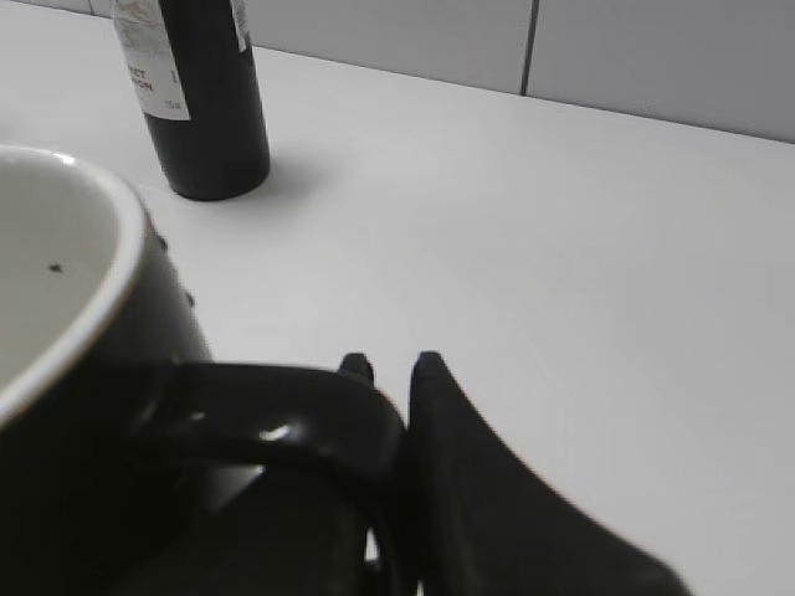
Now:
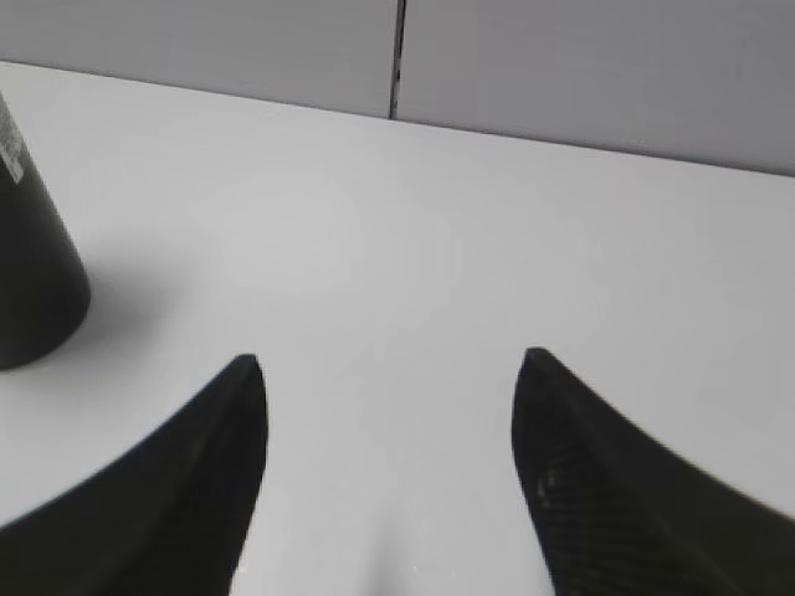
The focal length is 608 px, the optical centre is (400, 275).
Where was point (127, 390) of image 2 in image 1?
[280, 222]
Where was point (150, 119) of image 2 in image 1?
[335, 85]
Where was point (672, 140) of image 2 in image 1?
[781, 120]
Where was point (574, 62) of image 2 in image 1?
[683, 41]
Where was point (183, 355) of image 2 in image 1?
[323, 209]
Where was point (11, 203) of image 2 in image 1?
[236, 62]
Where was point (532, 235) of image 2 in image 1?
[627, 172]
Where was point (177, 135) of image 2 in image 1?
[351, 94]
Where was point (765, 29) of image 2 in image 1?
out of view
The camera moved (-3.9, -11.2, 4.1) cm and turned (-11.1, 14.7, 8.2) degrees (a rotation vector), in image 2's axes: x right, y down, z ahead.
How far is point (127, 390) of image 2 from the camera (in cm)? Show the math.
Same point in image 1: (280, 222)
Lens distortion: small
With the camera's turn undone = (280, 222) rotated by (11.1, -14.7, -8.2) degrees = (81, 121)
Disparity in y = 121 - 390 = -269 px
Pixels from centre = 121 - 275 = -154 px
Depth = (focal length · move down - pixels from centre · move ahead) / disparity = (608 · (-11.2) - (-154) · 4.1) / (-269) = (-6809.6 - (-631.4)) / (-269) = -6178.2 / (-269) = 23.0 cm
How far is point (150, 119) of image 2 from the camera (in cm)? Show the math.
Same point in image 1: (335, 85)
Lens distortion: small
With the camera's turn undone = (335, 85) rotated by (11.1, -14.7, -8.2) degrees = (114, -49)
Disparity in y = -49 - 119 = -168 px
Pixels from centre = -49 - 275 = -324 px
Depth = (focal length · move down - pixels from centre · move ahead) / disparity = (608 · (-11.2) - (-324) · 4.1) / (-168) = (-6809.6 - (-1328.4)) / (-168) = -5481.2 / (-168) = 32.6 cm
